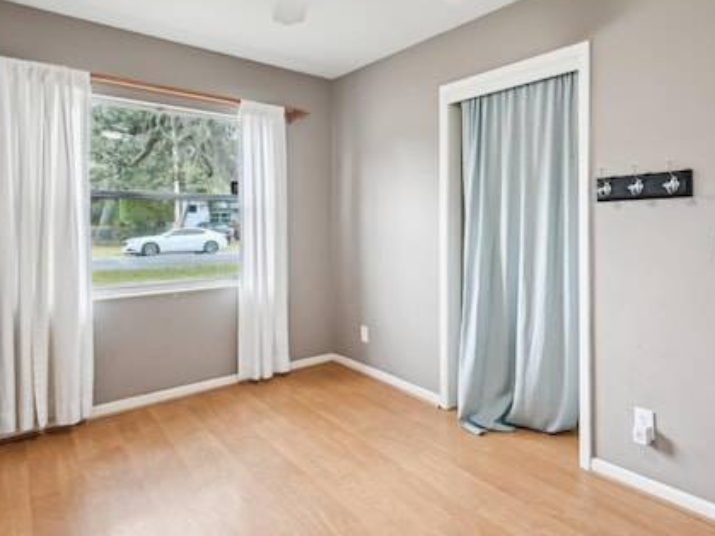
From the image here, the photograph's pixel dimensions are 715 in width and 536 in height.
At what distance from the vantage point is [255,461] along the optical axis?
267 centimetres

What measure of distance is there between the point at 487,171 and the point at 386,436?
5.75 feet

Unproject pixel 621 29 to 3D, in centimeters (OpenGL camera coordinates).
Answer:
(128, 115, -200)

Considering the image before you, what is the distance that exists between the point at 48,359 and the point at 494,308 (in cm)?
271

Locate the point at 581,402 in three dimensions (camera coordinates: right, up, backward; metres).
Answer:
(1.16, -0.69, -2.31)

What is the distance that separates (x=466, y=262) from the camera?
3.01m

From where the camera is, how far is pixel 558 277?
261 centimetres

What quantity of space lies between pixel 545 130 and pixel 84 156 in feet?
9.32

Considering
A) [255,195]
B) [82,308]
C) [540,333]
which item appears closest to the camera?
[540,333]

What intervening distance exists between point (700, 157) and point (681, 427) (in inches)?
46.9

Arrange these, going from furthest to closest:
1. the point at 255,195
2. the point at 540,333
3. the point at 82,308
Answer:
the point at 255,195 → the point at 82,308 → the point at 540,333

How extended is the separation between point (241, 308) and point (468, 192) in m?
1.96

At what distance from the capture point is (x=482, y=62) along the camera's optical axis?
2.74 meters

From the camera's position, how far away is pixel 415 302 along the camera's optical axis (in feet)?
11.4

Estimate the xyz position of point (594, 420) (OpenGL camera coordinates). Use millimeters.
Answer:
(1218, -776, -2283)

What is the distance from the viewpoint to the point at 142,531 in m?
2.15

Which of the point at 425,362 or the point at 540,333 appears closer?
the point at 540,333

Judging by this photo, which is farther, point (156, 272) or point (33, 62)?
point (156, 272)

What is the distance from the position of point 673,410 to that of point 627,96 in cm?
147

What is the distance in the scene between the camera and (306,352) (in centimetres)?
425

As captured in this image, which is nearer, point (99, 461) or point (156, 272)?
point (99, 461)

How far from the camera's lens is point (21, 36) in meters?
2.93

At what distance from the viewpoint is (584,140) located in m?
2.19
